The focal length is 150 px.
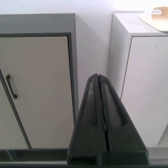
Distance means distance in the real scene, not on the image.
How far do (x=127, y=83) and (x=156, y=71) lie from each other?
0.100 m

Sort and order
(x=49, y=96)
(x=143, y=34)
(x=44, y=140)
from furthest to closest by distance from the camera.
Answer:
(x=44, y=140)
(x=49, y=96)
(x=143, y=34)

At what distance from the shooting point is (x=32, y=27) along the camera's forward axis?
0.472 m

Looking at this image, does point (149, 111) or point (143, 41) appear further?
point (149, 111)

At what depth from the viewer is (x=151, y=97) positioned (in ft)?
1.878

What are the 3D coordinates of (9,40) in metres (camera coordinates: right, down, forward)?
(-0.206, -0.121, 0.436)

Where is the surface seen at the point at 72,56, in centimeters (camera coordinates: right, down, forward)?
(-3.4, -8.2, 46.2)

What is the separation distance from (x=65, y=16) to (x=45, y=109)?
1.185ft

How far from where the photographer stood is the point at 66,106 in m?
0.590

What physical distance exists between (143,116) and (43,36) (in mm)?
491

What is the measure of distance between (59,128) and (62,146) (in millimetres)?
148

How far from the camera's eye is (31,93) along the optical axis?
1.816ft

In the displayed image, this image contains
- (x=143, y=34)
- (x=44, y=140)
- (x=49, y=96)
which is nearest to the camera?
(x=143, y=34)

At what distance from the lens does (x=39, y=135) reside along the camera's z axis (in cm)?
71.2

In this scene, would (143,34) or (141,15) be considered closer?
(143,34)

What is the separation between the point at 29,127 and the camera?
0.674 m

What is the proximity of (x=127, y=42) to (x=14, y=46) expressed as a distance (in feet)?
1.049

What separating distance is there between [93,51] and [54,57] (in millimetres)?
315

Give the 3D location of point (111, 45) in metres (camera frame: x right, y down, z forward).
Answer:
(0.118, -0.166, 0.676)

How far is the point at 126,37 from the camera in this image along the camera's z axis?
17.72 inches

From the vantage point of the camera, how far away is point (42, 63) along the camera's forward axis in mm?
479

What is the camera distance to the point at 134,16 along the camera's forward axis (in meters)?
0.588

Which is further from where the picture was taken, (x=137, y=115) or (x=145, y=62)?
(x=137, y=115)
